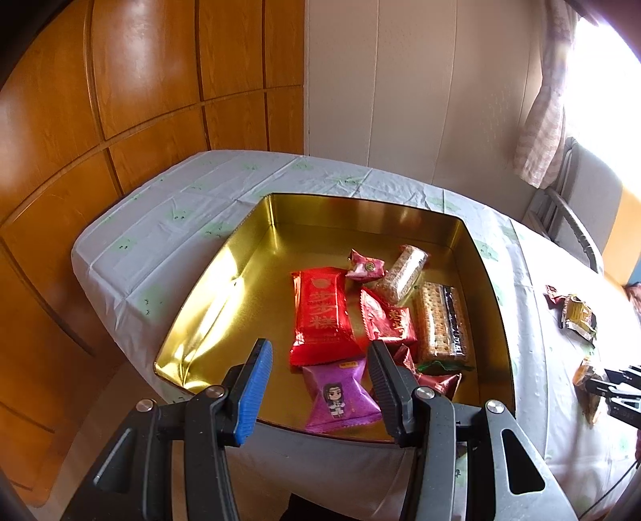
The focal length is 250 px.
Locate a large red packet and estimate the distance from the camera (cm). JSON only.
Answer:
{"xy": [320, 313], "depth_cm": 22.1}

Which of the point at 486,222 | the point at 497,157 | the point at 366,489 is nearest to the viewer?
the point at 366,489

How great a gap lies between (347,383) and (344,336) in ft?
0.18

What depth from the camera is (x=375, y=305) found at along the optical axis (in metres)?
0.21

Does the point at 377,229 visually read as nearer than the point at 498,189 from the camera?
Yes

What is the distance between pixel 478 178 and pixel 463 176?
0.09 meters

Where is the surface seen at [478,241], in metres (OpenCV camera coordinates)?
(0.260, -0.063, 0.336)

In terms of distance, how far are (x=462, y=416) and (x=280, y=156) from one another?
2.090 feet

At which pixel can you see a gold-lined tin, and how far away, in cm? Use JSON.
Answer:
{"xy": [208, 304], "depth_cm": 23.0}

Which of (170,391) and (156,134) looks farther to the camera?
(156,134)

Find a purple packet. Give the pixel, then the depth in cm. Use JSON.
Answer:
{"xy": [341, 396], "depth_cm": 16.0}

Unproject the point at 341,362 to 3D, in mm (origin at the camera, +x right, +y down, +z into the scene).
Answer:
(19, 66, 189)

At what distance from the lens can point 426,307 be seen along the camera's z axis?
0.22 meters

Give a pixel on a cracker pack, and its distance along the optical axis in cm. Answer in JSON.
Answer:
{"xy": [440, 325], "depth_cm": 20.9}

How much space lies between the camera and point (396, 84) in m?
0.91

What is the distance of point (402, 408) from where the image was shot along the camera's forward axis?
0.07 meters

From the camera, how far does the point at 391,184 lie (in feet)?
1.49

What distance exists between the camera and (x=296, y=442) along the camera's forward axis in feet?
0.53

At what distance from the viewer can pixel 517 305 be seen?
9.80 inches

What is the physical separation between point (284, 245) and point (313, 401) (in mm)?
206

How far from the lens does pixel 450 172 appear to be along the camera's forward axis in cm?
111.8
